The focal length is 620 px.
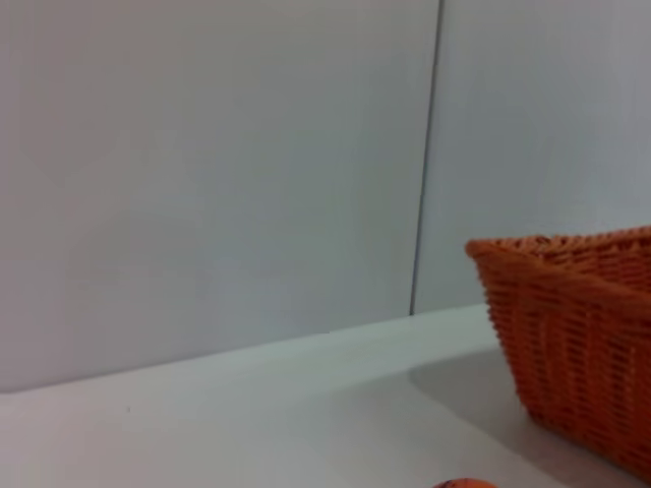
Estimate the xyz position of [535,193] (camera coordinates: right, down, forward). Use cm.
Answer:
(17.5, -4.3, 50.3)

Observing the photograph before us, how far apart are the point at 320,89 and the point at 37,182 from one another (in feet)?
0.57

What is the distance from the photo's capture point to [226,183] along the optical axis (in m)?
0.38

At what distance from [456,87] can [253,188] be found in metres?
0.16

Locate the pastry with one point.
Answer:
[465,484]

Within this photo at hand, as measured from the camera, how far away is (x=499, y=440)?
1.034 feet

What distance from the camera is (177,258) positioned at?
37.2 cm

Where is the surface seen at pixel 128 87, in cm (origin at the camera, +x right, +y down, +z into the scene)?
(-9.9, -8.3, 32.7)

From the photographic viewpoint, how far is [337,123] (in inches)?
15.80

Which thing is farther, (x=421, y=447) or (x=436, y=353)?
(x=436, y=353)

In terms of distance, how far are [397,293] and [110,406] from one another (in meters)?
0.22

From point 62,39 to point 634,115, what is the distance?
1.501 ft

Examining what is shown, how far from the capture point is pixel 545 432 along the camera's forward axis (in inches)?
12.71

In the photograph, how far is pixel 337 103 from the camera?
1.303ft

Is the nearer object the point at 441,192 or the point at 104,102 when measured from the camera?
the point at 104,102

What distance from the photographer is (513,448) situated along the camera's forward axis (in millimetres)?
308

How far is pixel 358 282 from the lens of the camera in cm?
44.5
